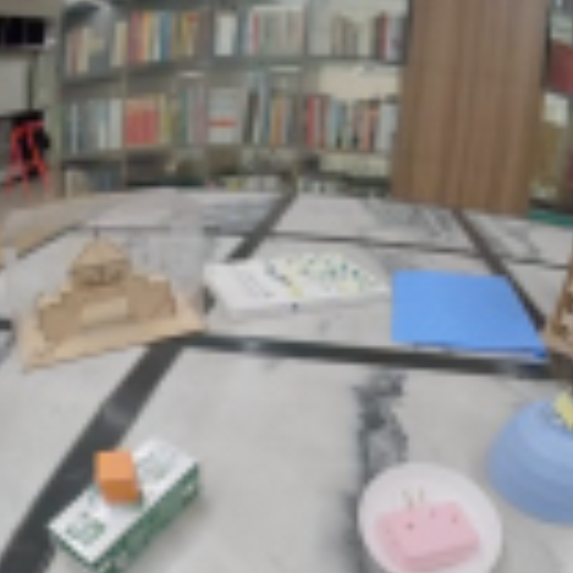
So how far away from us is the green-and-white box in this picture? Use a full sentence.

The green-and-white box appears at a camera distance of 32.1 cm.

Judge whether point x=548, y=487 lies more than 75 cm away from the camera.

No

Checking: how far is the wooden model from my camera right now? Use a full sentence.

The distance between the lens and the wooden model is 65.0 cm.

is the blue folder further away than 51 cm from cam

Yes

